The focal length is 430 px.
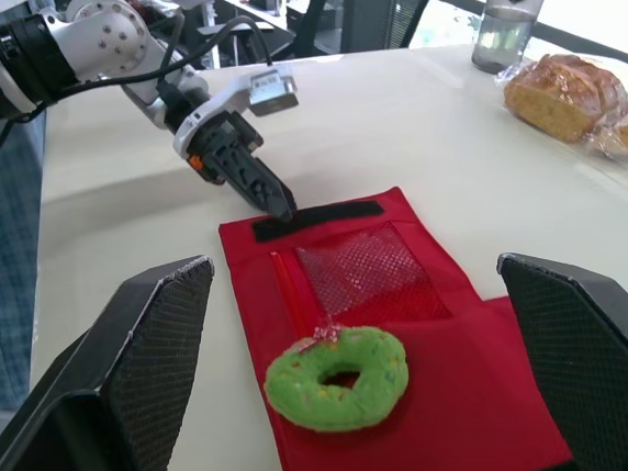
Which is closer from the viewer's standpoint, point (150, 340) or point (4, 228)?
point (150, 340)

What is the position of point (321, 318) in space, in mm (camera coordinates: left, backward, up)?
(-5, -305, -59)

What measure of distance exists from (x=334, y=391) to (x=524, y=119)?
0.495m

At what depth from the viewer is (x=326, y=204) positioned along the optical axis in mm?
408

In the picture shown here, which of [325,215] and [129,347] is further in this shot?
[325,215]

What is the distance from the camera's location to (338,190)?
16.82 inches

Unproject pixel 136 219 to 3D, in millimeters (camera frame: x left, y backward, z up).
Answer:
(162, -388, 15)

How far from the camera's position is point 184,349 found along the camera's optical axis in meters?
0.082

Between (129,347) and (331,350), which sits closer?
(129,347)

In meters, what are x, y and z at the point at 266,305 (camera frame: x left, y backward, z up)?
(0.036, -0.317, -0.052)

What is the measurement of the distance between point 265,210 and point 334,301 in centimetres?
9.5

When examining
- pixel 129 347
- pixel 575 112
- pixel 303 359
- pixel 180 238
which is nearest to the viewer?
pixel 129 347

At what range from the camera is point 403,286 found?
32.9 centimetres

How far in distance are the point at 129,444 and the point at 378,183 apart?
400mm

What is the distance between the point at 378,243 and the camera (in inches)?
14.49

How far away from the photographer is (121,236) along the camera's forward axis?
0.371 meters

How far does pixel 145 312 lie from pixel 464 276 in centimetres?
30.9

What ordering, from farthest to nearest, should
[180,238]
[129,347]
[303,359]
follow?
[180,238]
[303,359]
[129,347]

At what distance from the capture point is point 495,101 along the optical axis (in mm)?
613

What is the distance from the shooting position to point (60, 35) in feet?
1.085

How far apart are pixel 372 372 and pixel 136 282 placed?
190 millimetres

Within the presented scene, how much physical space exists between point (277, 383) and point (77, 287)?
195 millimetres

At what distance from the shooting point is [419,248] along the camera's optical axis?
1.191 ft
